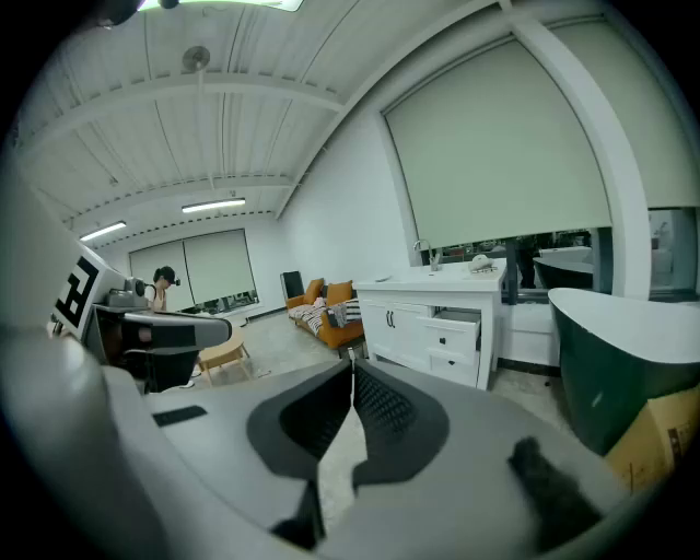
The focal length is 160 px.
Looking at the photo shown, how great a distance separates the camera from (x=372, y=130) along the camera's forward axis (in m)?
1.397

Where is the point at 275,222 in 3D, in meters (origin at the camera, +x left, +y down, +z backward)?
(2.301, -1.709, -4.475)

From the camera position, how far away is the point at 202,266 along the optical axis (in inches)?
138.29

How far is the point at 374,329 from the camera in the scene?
1.338m

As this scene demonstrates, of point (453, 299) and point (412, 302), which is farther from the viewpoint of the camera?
point (412, 302)

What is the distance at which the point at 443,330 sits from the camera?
70.8 cm

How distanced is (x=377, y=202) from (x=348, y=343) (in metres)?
1.541

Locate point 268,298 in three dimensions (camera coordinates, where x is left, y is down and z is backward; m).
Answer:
(2.384, 0.503, -4.355)

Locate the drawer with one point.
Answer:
[458, 318]

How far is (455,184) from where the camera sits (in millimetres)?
1118

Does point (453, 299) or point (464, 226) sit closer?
point (453, 299)

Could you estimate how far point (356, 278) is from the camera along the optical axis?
7.192ft

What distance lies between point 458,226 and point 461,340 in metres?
0.989

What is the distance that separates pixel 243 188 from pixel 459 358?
380.8cm

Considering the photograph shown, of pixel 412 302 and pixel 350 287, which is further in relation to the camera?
pixel 350 287

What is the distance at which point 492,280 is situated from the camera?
22.34 inches

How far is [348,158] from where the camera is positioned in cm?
178.4

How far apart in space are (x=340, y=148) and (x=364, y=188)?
2.628 feet
